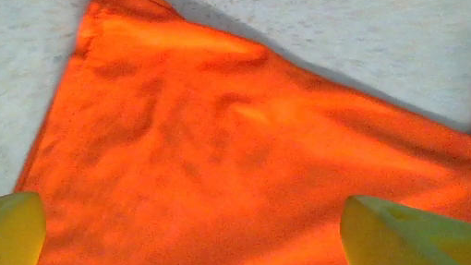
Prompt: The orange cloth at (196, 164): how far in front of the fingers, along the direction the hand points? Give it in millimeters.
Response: 151

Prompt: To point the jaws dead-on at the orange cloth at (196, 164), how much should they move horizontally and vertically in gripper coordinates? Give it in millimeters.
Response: right 3, down 110

